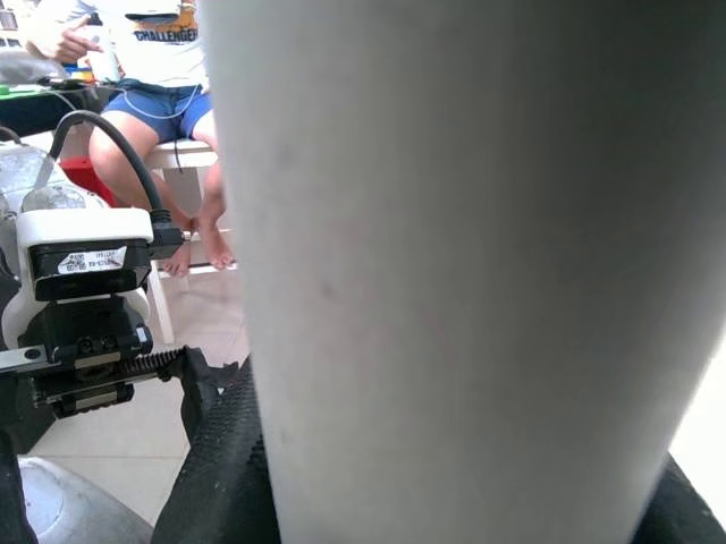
Report the depth value at point x=76, y=365. (Unit: cm)
19.9 cm
Distance between point x=210, y=460 and point x=394, y=359 please
(Unit: cm)
3.2 cm
Find the distance between point x=108, y=307 and the camera. (Unit: cm)
20.7 cm
Farther one, point x=377, y=94 or point x=107, y=360?
point x=107, y=360
Estimate depth: point x=210, y=460. (Unit: cm)
6.4 cm
